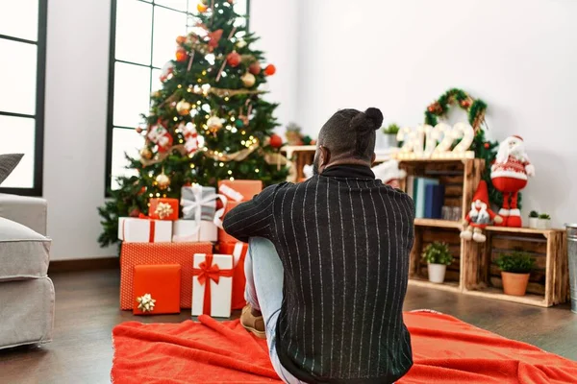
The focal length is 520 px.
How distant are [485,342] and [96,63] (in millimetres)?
3498

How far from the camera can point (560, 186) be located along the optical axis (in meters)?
3.80

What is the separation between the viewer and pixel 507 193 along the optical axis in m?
3.89

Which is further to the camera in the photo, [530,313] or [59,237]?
[59,237]

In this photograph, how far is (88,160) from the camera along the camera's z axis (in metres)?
4.15

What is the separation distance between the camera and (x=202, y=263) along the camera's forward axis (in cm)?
274

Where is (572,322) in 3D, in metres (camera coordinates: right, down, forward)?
(1.68, 0.77, 3.07)

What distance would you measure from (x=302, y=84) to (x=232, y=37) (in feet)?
6.42

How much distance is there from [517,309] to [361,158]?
254cm

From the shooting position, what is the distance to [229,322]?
2.58 m

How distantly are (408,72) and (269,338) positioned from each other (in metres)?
3.76

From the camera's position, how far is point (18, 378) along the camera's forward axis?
5.74 ft

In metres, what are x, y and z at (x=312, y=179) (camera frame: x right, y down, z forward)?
(0.06, -0.03, 1.34)

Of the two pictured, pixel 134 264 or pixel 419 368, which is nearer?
pixel 419 368

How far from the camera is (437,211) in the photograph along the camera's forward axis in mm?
4246

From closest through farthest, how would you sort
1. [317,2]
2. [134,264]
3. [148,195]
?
[134,264] → [148,195] → [317,2]

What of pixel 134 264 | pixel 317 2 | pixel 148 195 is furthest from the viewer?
pixel 317 2

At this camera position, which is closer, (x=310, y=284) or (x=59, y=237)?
(x=310, y=284)

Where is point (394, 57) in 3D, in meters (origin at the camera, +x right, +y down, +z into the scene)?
(0.98, -1.25, 4.79)

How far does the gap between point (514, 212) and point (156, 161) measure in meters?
2.61

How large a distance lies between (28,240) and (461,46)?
366 centimetres

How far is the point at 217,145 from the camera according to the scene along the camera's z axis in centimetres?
356

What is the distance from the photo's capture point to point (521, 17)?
4.00 m
